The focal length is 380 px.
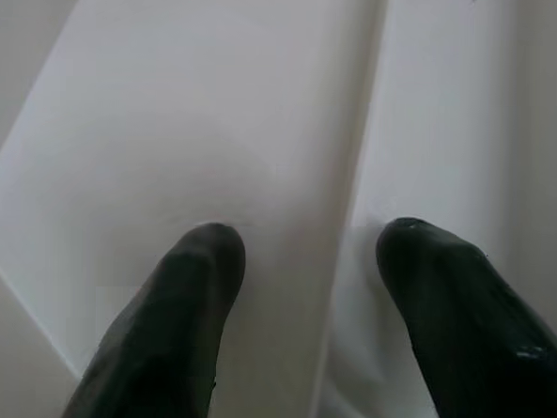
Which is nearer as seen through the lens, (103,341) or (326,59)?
(103,341)

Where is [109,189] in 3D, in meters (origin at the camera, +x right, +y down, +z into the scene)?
(-0.055, -0.006, 0.124)

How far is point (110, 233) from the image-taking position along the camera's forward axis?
12.0 cm

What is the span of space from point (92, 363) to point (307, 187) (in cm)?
7.2

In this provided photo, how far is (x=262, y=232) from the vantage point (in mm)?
111

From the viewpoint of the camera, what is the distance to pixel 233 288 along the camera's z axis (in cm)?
9.4

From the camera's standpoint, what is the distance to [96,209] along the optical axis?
0.123m

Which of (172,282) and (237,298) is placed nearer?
(172,282)

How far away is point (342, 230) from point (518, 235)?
0.050 metres

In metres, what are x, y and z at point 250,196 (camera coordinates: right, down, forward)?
(-0.008, -0.004, 0.116)

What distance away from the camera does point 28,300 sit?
4.58 inches

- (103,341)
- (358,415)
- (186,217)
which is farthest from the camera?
(186,217)

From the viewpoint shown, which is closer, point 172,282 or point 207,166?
point 172,282

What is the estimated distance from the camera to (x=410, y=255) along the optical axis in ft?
0.278

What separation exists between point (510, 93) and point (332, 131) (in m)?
0.057

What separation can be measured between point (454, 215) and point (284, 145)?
0.054 m

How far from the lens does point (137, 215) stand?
0.120 m

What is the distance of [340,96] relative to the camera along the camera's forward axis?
121 millimetres

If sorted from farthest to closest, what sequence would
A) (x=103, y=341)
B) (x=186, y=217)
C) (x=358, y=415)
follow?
(x=186, y=217) → (x=358, y=415) → (x=103, y=341)

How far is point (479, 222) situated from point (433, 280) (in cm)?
4.5

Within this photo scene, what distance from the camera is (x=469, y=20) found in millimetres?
124

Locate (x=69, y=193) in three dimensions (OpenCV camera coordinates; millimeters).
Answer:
(-69, -5, 126)

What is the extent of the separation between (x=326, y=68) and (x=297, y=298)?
74 millimetres
